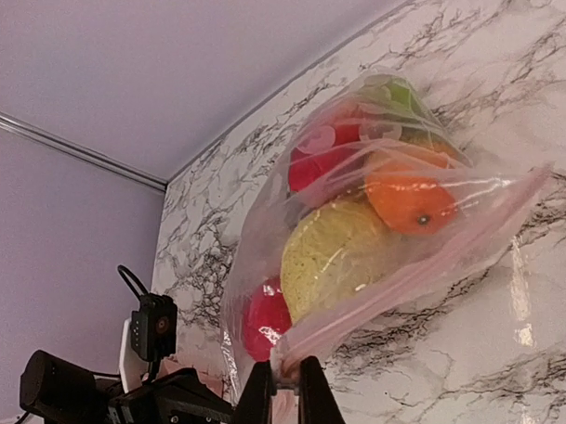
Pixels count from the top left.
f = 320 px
<question>I'd like the distance from the camera to the surface at (493, 290). Report lengths in cm.</question>
<answer>Roughly 22.3 centimeters</answer>
<question>Camera-to-surface at (488, 291) range? Report lengths in cm.</question>
<answer>Roughly 22.6 centimeters</answer>
<question>Next: the surface at (201, 205) or the surface at (480, 325), which is closer to the camera?</question>
<answer>The surface at (480, 325)</answer>
<question>Please compare the surface at (219, 168) and the surface at (166, 376) and say which is nearer to the camera.</question>
<answer>The surface at (166, 376)</answer>
<question>What distance is there between the surface at (201, 205) and the surface at (488, 291)? Report lengths in cm.</question>
<answer>Roughly 56.6 centimeters</answer>
<question>Give the 3D distance separating the surface at (480, 325) and the surface at (219, 168). Report lengths in cm.</question>
<answer>Roughly 55.7 centimeters</answer>
<question>Report the depth value at the surface at (31, 378). Report lengths in cm.</question>
<answer>Roughly 20.1 centimeters</answer>
